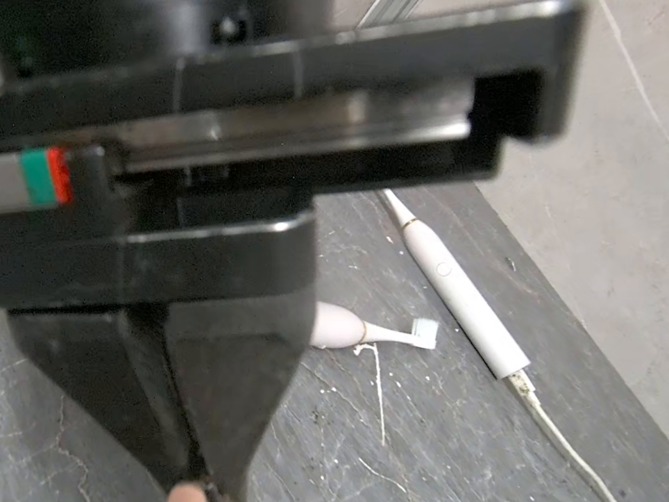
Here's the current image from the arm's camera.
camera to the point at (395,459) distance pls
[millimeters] 268 millimeters
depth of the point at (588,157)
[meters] 0.638 meters
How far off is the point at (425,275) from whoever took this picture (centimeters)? 42.4 centimeters
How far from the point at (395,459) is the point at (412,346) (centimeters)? 9.4 centimeters
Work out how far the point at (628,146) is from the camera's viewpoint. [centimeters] 62.0 centimeters
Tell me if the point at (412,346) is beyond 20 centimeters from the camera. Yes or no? yes
